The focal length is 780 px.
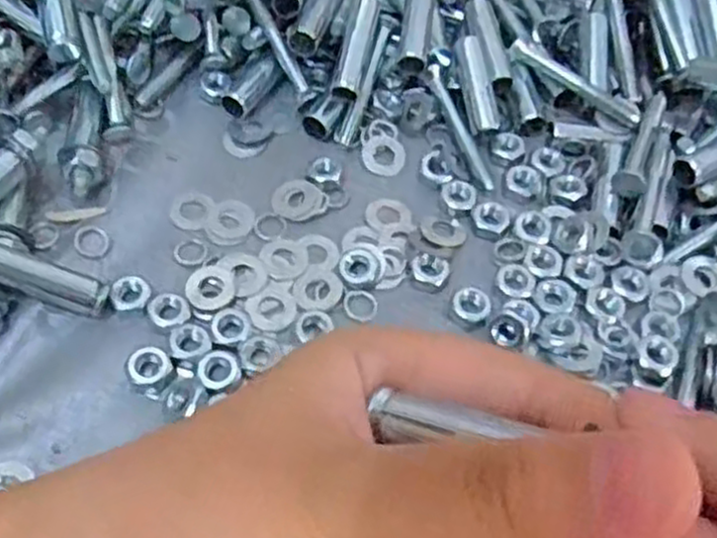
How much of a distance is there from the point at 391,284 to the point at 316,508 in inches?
5.79

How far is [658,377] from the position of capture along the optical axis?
24.7 cm

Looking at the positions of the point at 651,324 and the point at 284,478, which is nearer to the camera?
the point at 284,478

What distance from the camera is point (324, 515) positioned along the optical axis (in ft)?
0.398

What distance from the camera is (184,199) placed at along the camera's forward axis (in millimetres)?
277

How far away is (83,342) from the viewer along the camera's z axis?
0.241 metres

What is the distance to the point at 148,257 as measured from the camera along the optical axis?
0.851 feet

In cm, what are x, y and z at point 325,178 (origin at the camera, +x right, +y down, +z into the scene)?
(-1.2, -3.3, 28.4)

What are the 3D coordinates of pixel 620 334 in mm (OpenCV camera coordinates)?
(84, 21, 256)

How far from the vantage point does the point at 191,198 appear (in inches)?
10.93

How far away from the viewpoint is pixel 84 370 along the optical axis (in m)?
0.235

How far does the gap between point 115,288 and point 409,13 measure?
0.502 ft

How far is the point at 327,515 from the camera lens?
0.397 ft

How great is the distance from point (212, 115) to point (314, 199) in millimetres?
57

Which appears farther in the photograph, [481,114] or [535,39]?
[535,39]

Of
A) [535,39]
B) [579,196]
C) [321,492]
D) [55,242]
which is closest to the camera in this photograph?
[321,492]

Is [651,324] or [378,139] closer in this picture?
[651,324]

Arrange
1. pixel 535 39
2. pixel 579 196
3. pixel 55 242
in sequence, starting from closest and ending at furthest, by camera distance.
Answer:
pixel 55 242 < pixel 579 196 < pixel 535 39

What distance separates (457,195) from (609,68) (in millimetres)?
87

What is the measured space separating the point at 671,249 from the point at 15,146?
0.737 feet

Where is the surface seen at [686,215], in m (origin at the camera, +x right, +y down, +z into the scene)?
(0.117, -0.019, 0.286)

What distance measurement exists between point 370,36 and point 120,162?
0.105 m

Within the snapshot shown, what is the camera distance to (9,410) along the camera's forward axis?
0.227 m
